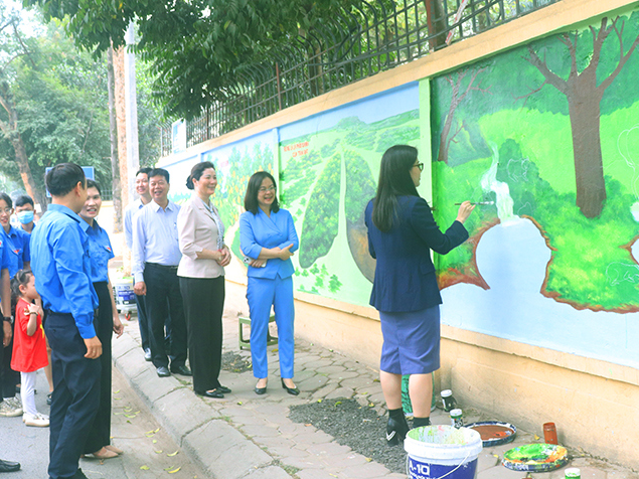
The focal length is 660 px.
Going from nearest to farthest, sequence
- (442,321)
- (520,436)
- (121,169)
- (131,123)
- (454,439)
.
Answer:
(454,439) < (520,436) < (442,321) < (131,123) < (121,169)

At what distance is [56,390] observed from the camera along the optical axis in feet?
13.4

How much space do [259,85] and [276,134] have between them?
3.94ft

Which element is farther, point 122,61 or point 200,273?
point 122,61

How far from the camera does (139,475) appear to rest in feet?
14.9

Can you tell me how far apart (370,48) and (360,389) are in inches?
123

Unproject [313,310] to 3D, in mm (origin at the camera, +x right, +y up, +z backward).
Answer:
(-65, -804, -7595)

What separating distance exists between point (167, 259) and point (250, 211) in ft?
4.78

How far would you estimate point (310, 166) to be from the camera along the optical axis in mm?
7444

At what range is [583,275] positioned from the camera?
3918 millimetres

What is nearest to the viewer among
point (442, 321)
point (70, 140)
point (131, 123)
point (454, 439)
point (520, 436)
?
point (454, 439)

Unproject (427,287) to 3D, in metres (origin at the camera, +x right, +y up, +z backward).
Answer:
(0.66, -0.29, -4.07)

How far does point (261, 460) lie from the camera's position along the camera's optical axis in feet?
14.0

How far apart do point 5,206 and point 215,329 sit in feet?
6.68

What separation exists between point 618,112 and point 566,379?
1654 mm

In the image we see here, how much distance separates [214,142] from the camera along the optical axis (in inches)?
415

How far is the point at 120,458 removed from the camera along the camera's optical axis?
485cm

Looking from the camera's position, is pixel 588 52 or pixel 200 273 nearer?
pixel 588 52

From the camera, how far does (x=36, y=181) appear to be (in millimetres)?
29583

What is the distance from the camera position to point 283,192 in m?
8.19

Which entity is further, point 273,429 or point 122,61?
point 122,61

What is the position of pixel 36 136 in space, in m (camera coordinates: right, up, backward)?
(-11.60, 4.25, -27.46)

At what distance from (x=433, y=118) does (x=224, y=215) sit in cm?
573
